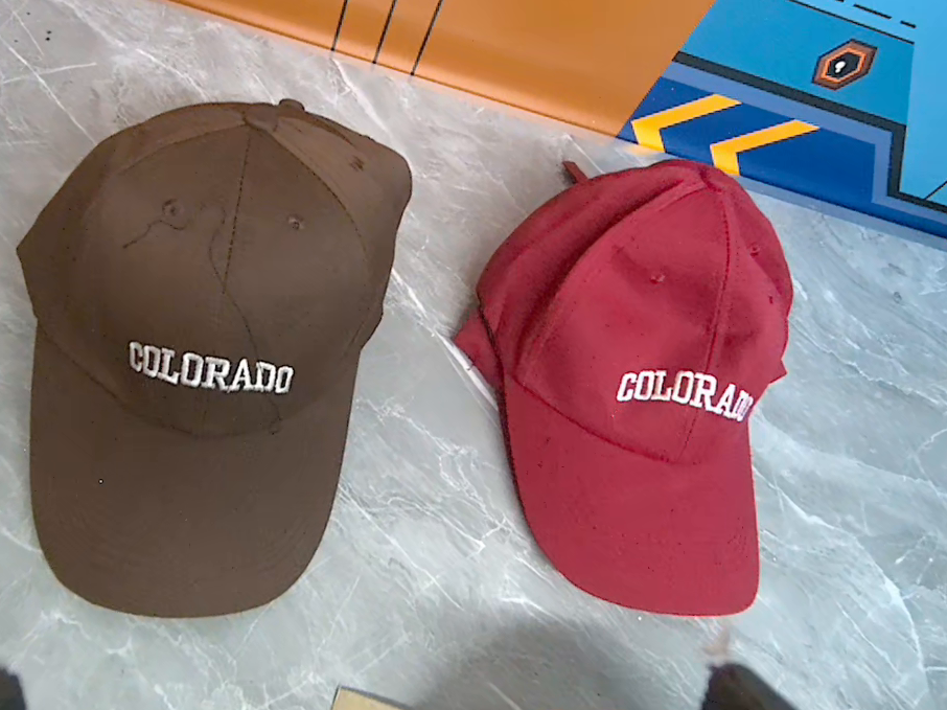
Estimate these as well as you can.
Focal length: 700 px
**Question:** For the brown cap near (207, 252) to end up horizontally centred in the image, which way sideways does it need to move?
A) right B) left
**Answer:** A) right

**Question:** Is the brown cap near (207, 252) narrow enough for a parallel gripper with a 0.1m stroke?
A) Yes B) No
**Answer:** B) No

